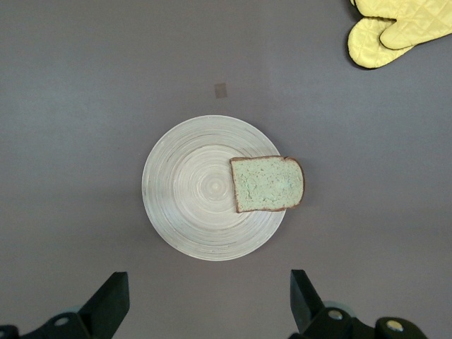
<question>how far ahead along the gripper direction is the plate seen at column 187, row 187
A) 42.5 cm
B) 99.4 cm
C) 65.0 cm</question>
<answer>A</answer>
<question>Left/right offset of the plate seen at column 187, row 187 with respect to the end effector?
A) right: 7.8 cm
B) left: 7.8 cm</question>
<answer>B</answer>
<question>What does the arm have to do, in the gripper's frame, to bring its fingertips to the bread seen at column 269, row 183?
A) left: 9.1 cm; up: 0.8 cm; forward: 37.8 cm
B) right: 9.1 cm; up: 0.8 cm; forward: 37.8 cm</question>
<answer>B</answer>
